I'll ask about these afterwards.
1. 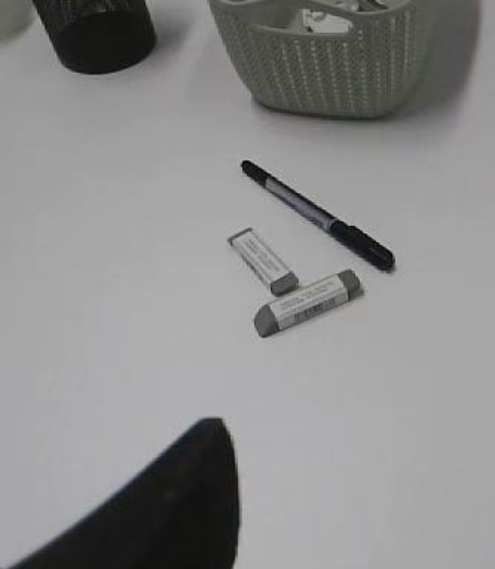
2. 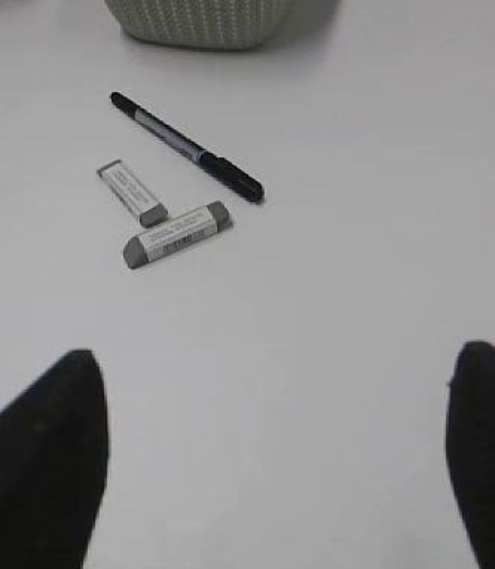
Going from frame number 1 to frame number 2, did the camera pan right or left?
Right.
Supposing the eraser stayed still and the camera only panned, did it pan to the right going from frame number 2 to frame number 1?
No.
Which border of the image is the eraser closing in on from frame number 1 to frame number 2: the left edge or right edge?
Left edge.
